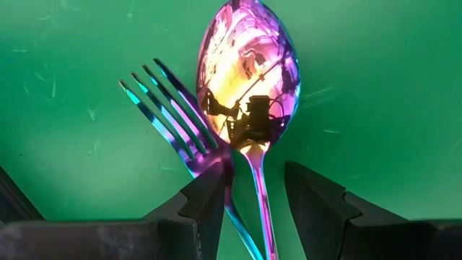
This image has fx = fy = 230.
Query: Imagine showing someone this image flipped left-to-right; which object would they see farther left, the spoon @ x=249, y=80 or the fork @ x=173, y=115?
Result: The spoon
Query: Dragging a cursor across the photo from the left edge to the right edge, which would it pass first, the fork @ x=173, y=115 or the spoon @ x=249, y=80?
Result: The fork
